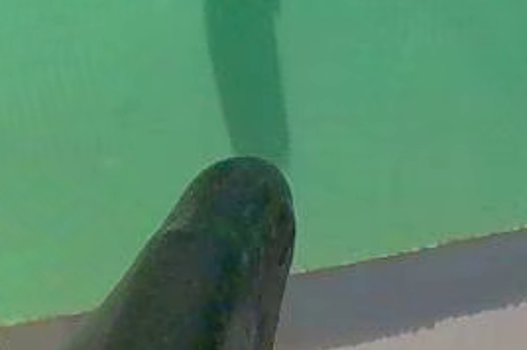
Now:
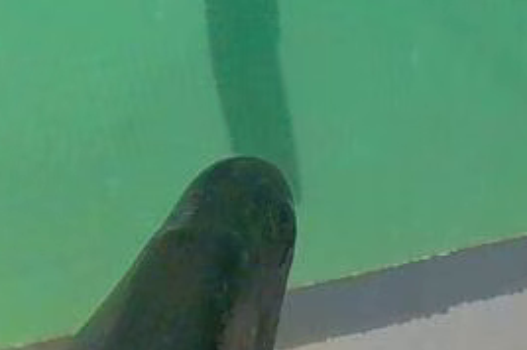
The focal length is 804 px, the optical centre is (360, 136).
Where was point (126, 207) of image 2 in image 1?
[122, 187]
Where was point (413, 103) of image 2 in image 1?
[410, 93]
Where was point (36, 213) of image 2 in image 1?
[32, 189]
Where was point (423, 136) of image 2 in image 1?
[418, 127]
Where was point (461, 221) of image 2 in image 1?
[453, 214]
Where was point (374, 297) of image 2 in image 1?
[365, 289]
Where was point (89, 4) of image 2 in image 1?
out of view
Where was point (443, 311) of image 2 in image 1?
[433, 306]
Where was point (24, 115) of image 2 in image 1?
[24, 90]
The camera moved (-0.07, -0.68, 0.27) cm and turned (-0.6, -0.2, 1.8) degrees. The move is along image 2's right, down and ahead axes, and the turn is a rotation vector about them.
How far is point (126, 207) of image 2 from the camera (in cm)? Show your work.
In image 1: (122, 187)
Lens distortion: small
Corrected for the turn = (122, 187) rotated by (0.6, 0.2, -1.8) degrees = (127, 186)
Shift in y = 186 - 207 = -21 px
Pixels from centre = 186 - 136 = 50 px
Depth = (focal length * move down - pixels from centre * move ahead) / shift = (804 * (-0.68) - 50 * 0.27) / (-21) = (-546.72 - 13.5) / (-21) = -560.22 / (-21) = 26.7 cm
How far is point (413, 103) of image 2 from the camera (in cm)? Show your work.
In image 1: (410, 93)
Lens distortion: small
Corrected for the turn = (410, 93) rotated by (0.6, 0.2, -1.8) degrees = (411, 83)
Shift in y = 83 - 103 = -20 px
Pixels from centre = 83 - 136 = -53 px
Depth = (focal length * move down - pixels from centre * move ahead) / shift = (804 * (-0.68) - (-53) * 0.27) / (-20) = (-546.72 - (-14.31)) / (-20) = -532.41 / (-20) = 26.6 cm
